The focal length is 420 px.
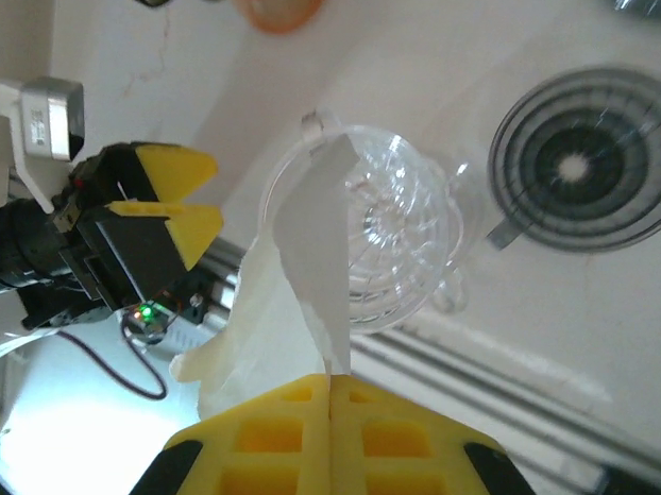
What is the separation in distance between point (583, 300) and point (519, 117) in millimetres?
160

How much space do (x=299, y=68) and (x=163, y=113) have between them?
18.5cm

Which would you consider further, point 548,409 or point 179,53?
point 179,53

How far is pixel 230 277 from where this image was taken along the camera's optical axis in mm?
473

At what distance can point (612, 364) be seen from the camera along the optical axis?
320 millimetres

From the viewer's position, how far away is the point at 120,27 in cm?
49.1

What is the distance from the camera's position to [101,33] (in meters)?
0.51

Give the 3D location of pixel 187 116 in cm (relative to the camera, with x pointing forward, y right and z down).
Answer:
(46.6, -16.1, -14.8)

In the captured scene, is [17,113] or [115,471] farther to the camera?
[115,471]

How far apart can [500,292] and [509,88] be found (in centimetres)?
16.3

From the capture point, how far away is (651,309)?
0.30 metres

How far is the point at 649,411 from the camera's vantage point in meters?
0.31

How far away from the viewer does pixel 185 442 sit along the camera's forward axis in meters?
0.06

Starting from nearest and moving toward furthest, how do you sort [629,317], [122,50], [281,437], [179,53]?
[281,437] → [629,317] → [179,53] → [122,50]

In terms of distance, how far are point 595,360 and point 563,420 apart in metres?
0.06

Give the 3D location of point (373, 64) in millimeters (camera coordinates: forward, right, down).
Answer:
(367, 38, -162)

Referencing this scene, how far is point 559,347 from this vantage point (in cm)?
33.5

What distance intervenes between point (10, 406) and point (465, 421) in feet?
2.60

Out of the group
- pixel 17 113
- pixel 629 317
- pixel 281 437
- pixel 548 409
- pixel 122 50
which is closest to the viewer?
pixel 281 437

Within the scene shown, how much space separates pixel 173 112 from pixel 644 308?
0.49 m

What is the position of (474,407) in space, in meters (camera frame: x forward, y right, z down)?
(0.372, 0.128, 0.143)

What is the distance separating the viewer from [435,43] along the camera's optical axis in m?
0.34
